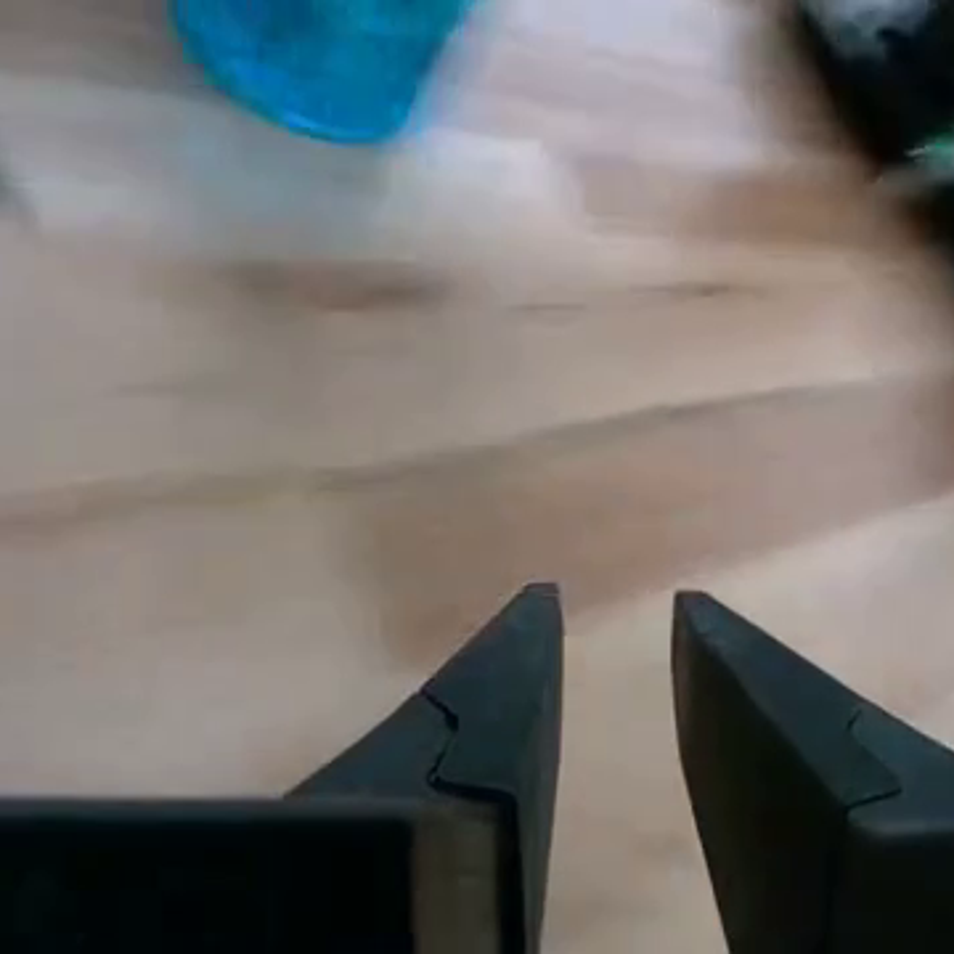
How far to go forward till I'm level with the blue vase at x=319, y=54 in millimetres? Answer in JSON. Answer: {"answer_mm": 97}
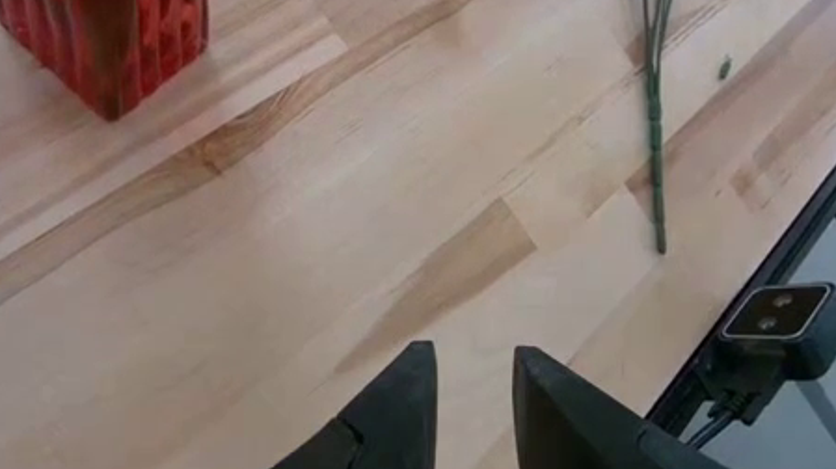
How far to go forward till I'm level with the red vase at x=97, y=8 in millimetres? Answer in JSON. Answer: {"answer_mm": 99}
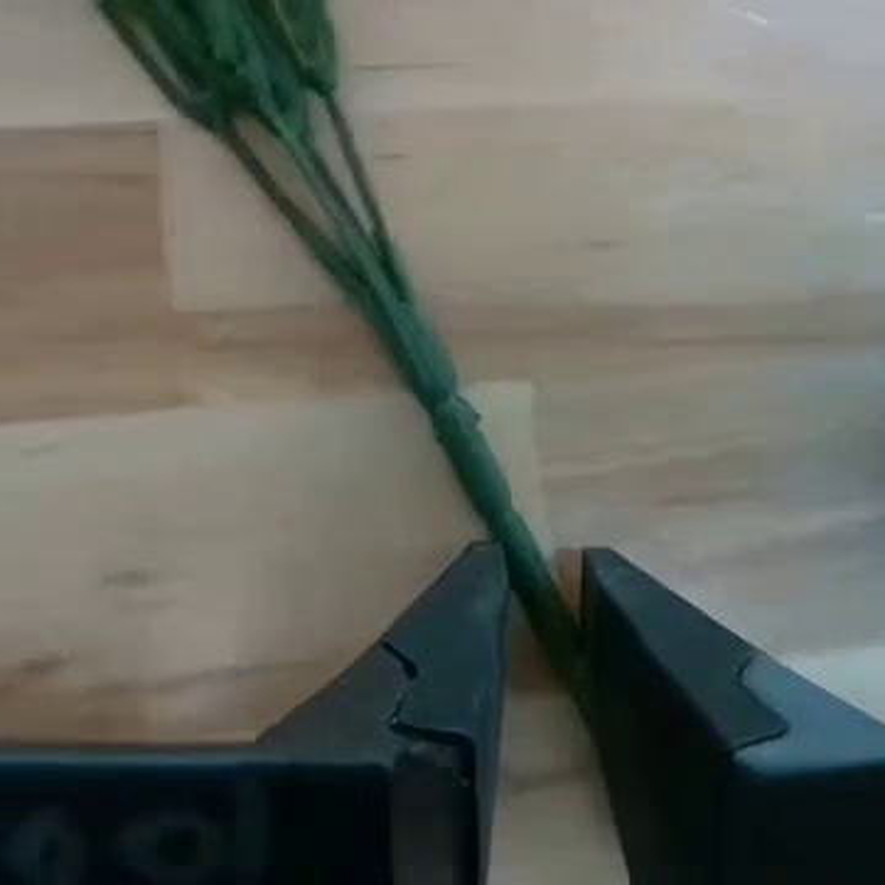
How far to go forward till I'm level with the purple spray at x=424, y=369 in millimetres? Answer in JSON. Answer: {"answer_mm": 10}
